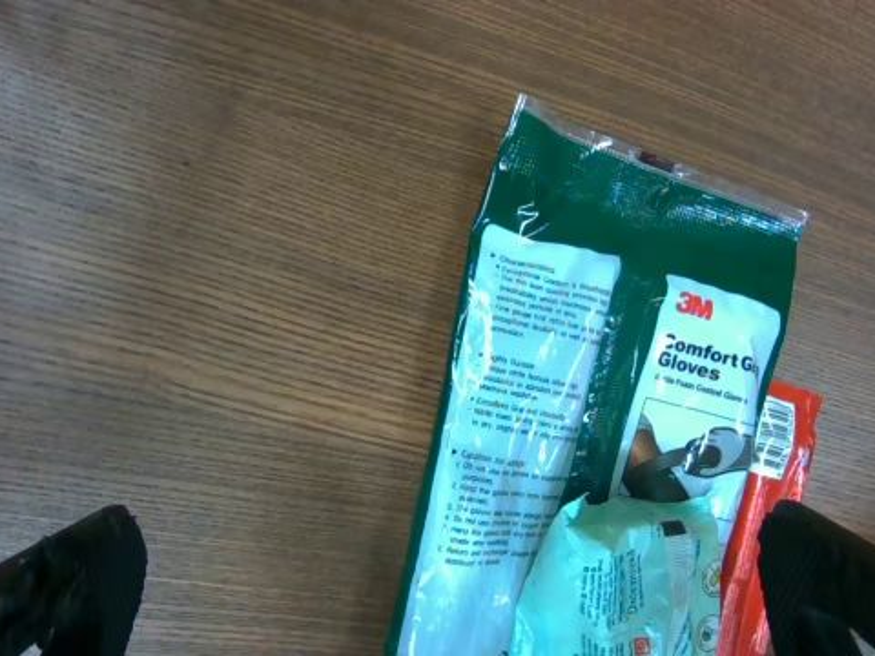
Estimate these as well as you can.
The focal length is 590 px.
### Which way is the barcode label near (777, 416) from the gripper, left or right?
The barcode label near (777, 416)? right.

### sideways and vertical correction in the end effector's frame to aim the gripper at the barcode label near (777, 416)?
Move the gripper 13 cm right and 6 cm down.

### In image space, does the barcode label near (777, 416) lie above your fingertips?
Yes.

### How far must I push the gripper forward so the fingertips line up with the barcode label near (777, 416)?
Something like 13 cm.

